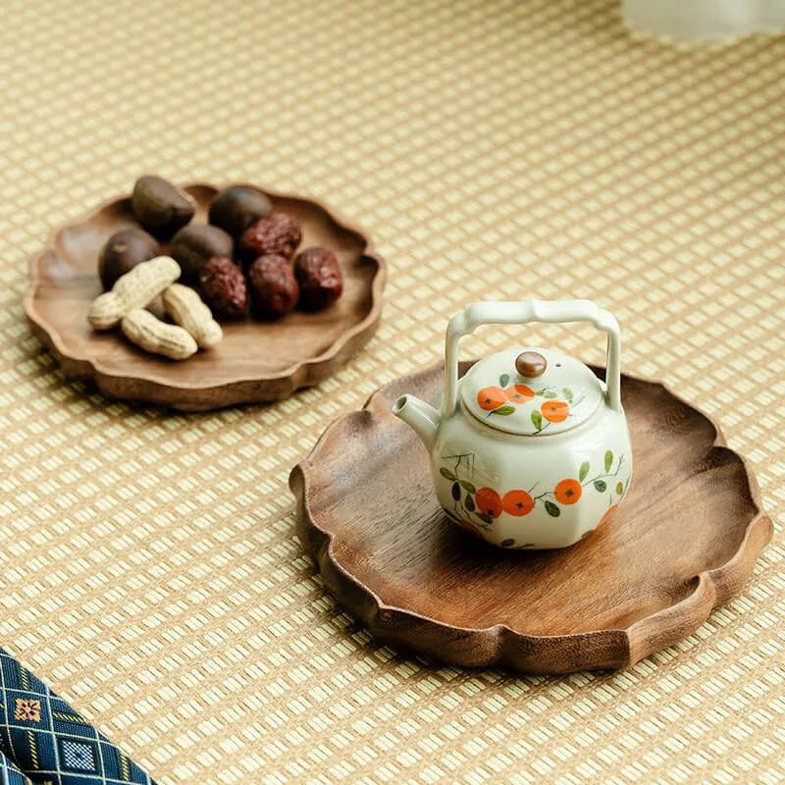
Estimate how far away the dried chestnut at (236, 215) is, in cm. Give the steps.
Endpoints: (214, 226), (260, 191)
Real size ≈ 2.5 cm
Size in the image = sqrt((260 - 214)^2 + (226 - 191)^2) = 58 px
Focal length ≈ 3230 px
Distance = focal length * real size / size in the image = 3230 * 2.5 / 58 = 139.2 cm
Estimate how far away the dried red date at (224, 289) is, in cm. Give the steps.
Endpoints: (223, 256), (223, 321)
Real size ≈ 2.8 cm
Size in the image = 321 - 256 = 65 px
Distance = focal length * real size / size in the image = 3230 * 2.8 / 65 = 139.1 cm
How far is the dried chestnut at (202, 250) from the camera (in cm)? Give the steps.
Endpoints: (182, 274), (233, 240)
Real size ≈ 2.7 cm
Size in the image = sqrt((233 - 182)^2 + (274 - 240)^2) = 61 px
Distance = focal length * real size / size in the image = 3230 * 2.7 / 61 = 143.0 cm
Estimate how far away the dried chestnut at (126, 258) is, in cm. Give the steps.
Endpoints: (100, 282), (157, 242)
Real size ≈ 3.0 cm
Size in the image = sqrt((157 - 100)^2 + (282 - 242)^2) = 70 px
Distance = focal length * real size / size in the image = 3230 * 3.0 / 70 = 138.4 cm
